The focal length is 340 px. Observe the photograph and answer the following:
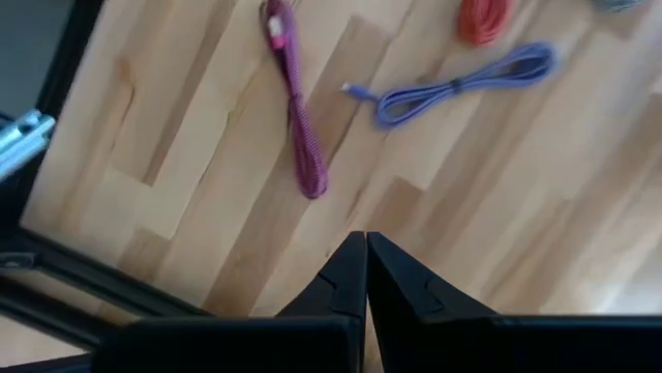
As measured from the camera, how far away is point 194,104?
289mm

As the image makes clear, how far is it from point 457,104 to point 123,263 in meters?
0.342

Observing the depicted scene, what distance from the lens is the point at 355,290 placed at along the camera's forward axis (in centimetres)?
6.8

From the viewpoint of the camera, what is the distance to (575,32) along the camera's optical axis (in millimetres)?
283

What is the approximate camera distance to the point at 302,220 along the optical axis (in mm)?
310

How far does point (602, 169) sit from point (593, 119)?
0.156ft

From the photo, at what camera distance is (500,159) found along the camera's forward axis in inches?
11.90

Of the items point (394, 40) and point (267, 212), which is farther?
point (267, 212)

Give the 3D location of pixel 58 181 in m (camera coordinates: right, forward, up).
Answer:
(-0.253, 0.300, 0.004)

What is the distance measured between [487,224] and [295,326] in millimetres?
315

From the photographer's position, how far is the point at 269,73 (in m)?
0.285

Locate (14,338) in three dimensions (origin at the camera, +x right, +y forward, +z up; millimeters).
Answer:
(-306, 316, -144)

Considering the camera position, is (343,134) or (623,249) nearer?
(343,134)

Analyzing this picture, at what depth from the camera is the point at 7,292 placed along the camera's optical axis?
303 mm

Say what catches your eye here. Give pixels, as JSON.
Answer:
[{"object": "magenta braided USB cable", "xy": [293, 109]}]

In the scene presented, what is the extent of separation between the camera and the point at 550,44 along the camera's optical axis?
0.932ft

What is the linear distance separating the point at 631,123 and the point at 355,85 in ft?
0.825
